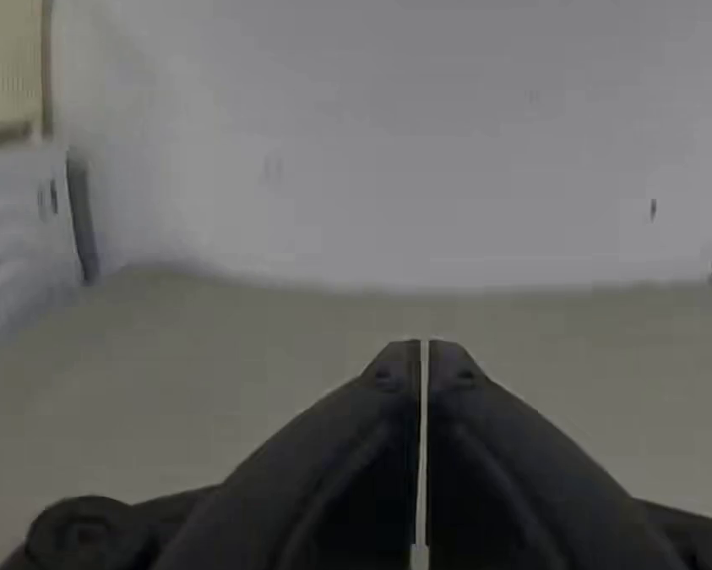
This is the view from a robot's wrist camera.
Estimate the camera's range to pixel <391, 287>. (in inches) Leave out the unit. Answer: 48.7
Straight-line distance, pixel <687, 369> to pixel <391, 287>? (in inches) Leave out the unit. Answer: 28.6
What's the range from the camera to pixel <252, 90>? (in inches) Leave out the unit. Answer: 44.5
the depth at pixel <528, 282>? (in inches) Leave out the unit. Answer: 46.4
How distant is pixel <638, 290> from pixel <216, 342>? (in inches) Leave out the unit. Answer: 38.2
what depth is pixel <638, 290> at
(in inches) Leave out the unit. Answer: 41.6
